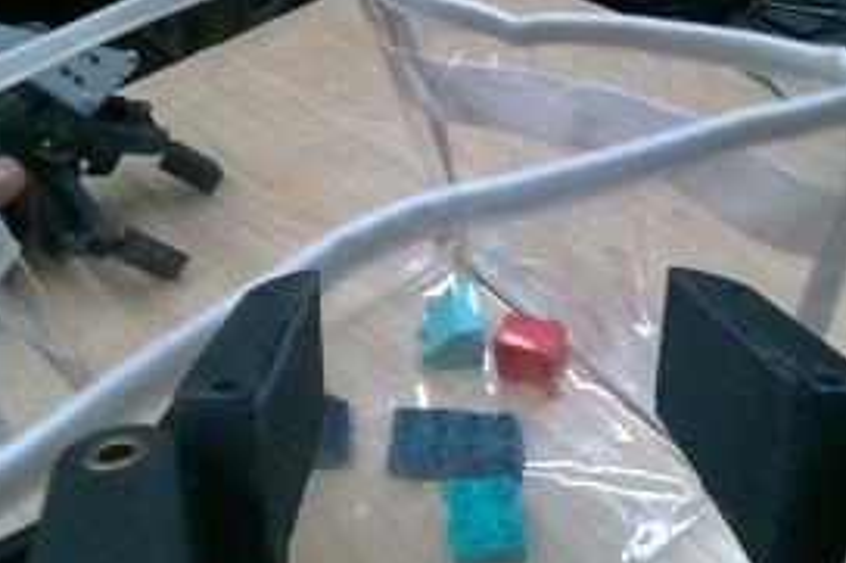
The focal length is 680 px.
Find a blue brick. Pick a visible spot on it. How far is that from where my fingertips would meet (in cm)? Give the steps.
Where the fingertips would meet: at (487, 310), depth: about 11.2 cm
Blue brick: at (452, 443), depth: about 31.3 cm
Forward = object depth - fingertip depth = 31.3 - 11.2 = 20.1 cm
Right of the fingertips: about 0.0 cm
Down from the fingertips: about 7.3 cm
Distance = sqrt(forward^2 + right^2 + down^2) = sqrt(20.1^2 + 0.0^2 + 7.3^2) = 21.4 cm
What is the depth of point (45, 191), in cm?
37.2
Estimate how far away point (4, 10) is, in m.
1.16
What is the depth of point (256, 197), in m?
0.47
